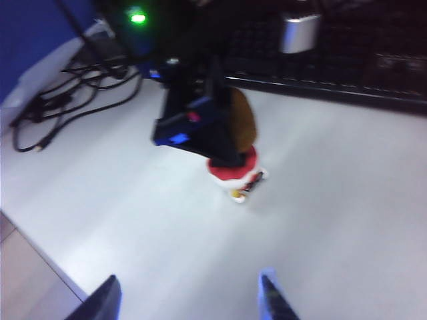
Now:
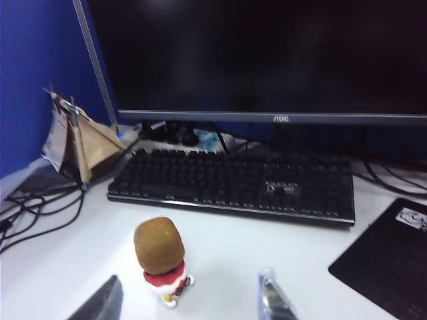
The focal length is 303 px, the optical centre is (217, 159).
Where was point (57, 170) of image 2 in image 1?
[111, 36]
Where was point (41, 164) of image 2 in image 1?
[95, 30]
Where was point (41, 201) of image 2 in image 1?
[99, 73]
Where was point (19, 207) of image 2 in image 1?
[77, 79]
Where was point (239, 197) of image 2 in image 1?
[336, 73]
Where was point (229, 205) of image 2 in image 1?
[320, 85]
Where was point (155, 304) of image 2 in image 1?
[220, 199]
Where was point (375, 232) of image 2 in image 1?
out of view
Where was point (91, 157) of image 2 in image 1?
hidden
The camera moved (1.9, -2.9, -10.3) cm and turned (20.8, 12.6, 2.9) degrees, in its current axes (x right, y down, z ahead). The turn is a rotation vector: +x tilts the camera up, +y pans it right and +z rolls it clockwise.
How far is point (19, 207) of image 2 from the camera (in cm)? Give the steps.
Same point in image 1: (77, 79)
Lens distortion: small
Corrected for the turn = (77, 79) rotated by (-20.8, -12.6, -2.9) degrees = (-11, 198)
Disparity in x = -11 - 19 = -30 px
Pixels from centre = -11 - 217 = -228 px
Depth = (focal length × move right - pixels from centre × move ahead) / disparity = (303 × 1.9 - (-228) × (-10.3)) / (-30) = (575.7 - 2348.4) / (-30) = -1772.7 / (-30) = 59.1 cm
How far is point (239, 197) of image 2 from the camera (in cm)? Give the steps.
Same point in image 1: (336, 73)
Lens distortion: small
Corrected for the turn = (336, 73) rotated by (-20.8, -12.6, -2.9) degrees = (259, 183)
Disparity in x = 259 - 239 = 20 px
Pixels from centre = 259 - 217 = 42 px
Depth = (focal length × move right - pixels from centre × move ahead) / disparity = (303 × 1.9 - 42 × (-10.3)) / 20 = (575.7 - (-432.6)) / 20 = 1008.3 / 20 = 50.4 cm
